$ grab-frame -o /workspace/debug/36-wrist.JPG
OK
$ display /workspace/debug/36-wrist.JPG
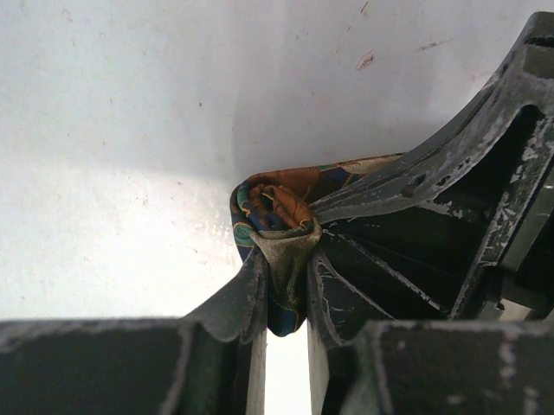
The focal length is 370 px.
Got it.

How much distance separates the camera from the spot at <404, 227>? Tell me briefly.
12.0 centimeters from the camera.

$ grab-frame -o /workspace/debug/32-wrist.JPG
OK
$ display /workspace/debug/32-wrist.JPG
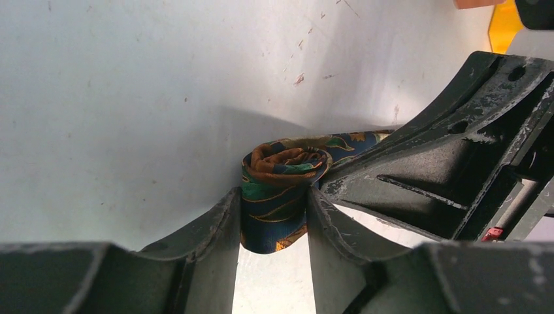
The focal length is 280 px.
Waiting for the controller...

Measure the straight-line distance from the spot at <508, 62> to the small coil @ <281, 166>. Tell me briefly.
Roughly 12.1 centimeters.

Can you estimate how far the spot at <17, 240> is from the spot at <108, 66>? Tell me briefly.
Close to 6.4 centimeters.

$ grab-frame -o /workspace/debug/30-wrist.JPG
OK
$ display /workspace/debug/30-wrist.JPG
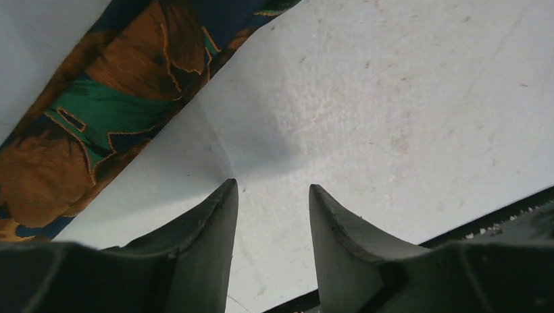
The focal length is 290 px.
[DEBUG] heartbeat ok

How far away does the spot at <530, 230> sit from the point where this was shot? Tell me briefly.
26.4 centimeters or so.

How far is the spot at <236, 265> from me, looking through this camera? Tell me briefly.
Looks like 18.3 centimeters.

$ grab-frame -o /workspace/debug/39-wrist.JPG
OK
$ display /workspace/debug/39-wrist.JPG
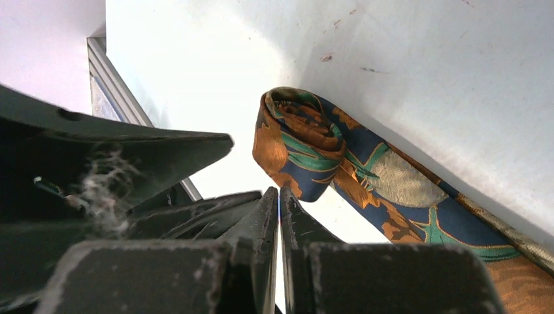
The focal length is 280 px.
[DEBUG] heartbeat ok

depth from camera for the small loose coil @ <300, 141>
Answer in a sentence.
That's 16.1 centimeters.

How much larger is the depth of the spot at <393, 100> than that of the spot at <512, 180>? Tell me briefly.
2.8 centimeters, approximately.

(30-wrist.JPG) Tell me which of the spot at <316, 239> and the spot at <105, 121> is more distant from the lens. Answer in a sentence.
That would be the spot at <316, 239>.

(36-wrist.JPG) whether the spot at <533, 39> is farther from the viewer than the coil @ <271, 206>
no

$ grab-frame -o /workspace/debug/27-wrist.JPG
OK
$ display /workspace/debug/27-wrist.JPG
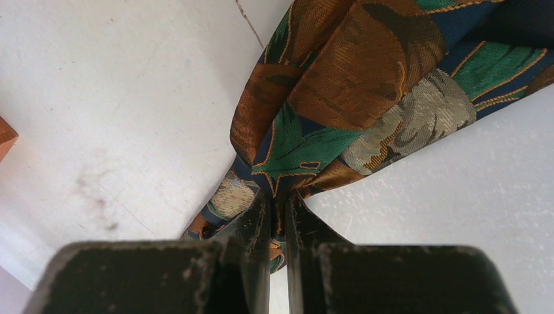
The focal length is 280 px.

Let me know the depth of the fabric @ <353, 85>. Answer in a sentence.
That's 10.0 centimeters.

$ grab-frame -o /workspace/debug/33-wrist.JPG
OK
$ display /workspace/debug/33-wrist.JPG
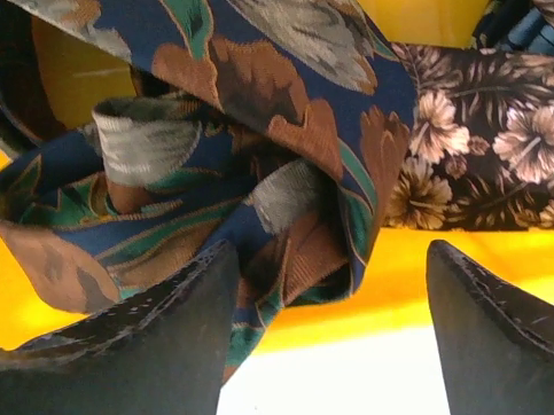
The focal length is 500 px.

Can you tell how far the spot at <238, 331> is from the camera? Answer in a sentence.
It's 13.9 centimeters away.

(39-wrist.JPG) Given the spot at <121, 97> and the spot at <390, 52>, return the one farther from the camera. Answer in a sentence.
The spot at <121, 97> lies farther out.

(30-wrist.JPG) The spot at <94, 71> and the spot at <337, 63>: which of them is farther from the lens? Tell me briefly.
The spot at <337, 63>.

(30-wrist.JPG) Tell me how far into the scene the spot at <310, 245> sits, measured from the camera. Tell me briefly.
Roughly 19.7 centimeters.

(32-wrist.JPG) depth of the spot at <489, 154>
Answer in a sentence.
The depth is 14.1 centimeters.

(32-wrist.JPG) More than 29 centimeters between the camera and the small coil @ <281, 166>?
no

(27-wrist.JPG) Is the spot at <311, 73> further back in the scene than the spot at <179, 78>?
no

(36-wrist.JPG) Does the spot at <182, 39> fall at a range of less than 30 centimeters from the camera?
yes

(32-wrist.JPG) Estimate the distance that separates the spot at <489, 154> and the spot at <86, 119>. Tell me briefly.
Around 17.9 centimeters, point to point.

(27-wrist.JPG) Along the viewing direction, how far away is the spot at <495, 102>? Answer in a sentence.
It's 9.3 centimeters away.

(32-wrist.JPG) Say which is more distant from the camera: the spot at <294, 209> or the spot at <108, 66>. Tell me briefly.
the spot at <294, 209>

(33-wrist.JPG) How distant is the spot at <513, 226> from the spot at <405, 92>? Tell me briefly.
About 7.2 centimeters apart.

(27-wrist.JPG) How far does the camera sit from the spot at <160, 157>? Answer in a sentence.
It's 18.6 centimeters away.

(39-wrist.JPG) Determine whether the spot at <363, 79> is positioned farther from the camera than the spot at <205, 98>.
no

